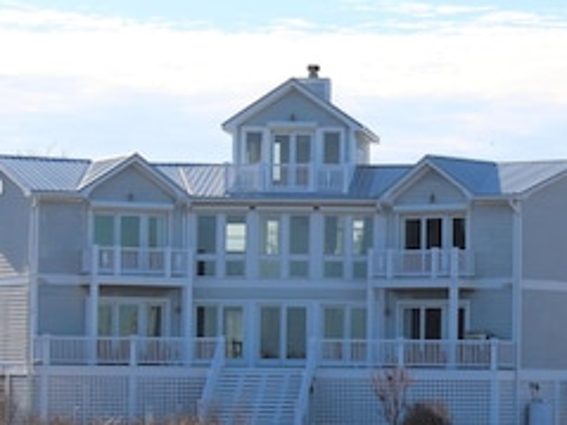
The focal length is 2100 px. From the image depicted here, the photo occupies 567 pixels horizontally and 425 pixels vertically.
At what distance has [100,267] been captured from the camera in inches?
2355

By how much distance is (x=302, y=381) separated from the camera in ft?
190

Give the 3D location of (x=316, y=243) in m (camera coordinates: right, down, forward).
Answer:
(0.97, 0.90, 61.37)

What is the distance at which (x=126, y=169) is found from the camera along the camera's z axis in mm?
60612

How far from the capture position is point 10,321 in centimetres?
6107

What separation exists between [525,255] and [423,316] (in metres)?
3.71

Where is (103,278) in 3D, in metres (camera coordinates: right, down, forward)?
(-5.06, 1.88, 59.62)

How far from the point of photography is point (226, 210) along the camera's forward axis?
6181 cm

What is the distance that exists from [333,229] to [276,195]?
1.94 m

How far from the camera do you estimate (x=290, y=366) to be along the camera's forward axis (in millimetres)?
59288

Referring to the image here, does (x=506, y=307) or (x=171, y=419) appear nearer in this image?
(x=171, y=419)

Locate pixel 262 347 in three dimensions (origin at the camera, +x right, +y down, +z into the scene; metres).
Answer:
(-0.62, 3.95, 61.46)

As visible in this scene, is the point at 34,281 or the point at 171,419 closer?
the point at 171,419

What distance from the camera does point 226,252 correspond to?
61.9 m

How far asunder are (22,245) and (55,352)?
12.9 feet

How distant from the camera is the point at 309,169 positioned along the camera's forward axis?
61.8 m

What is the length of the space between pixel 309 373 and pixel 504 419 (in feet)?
18.2

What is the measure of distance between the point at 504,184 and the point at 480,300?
3.43 metres

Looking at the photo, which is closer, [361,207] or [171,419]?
[171,419]

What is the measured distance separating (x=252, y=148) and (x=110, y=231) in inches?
205

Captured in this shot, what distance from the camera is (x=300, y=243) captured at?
61503 millimetres
